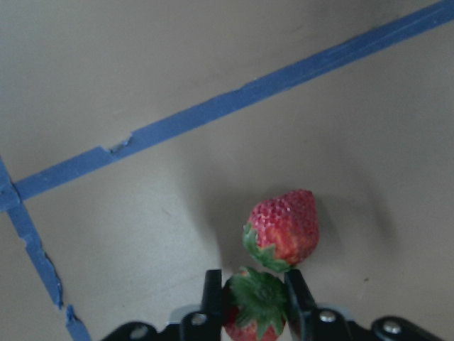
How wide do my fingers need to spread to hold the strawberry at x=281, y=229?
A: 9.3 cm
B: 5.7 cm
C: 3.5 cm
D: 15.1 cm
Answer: C
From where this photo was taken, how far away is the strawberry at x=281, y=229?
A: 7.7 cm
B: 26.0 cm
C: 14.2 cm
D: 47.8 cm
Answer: C
